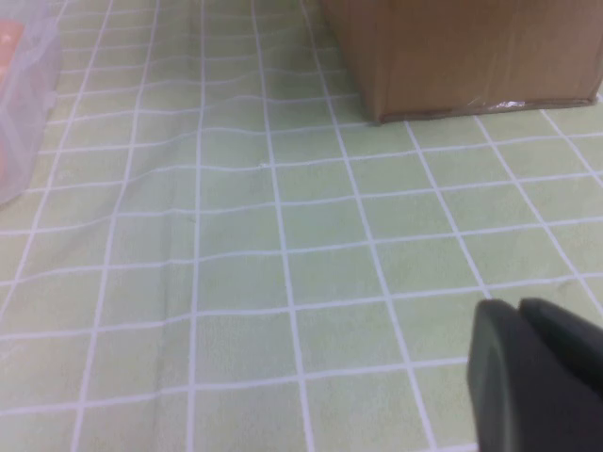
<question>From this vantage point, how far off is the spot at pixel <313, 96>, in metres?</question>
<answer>0.425 m.</answer>
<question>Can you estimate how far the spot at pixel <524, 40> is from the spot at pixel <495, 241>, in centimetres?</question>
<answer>13.6 cm.</answer>
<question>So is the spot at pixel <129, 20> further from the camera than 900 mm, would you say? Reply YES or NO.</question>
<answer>NO.</answer>
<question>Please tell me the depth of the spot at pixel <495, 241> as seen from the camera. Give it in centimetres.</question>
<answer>30.5 cm.</answer>
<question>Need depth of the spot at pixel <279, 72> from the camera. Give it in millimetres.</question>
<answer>455 mm.</answer>
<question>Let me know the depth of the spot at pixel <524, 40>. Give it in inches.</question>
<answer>13.8 in.</answer>
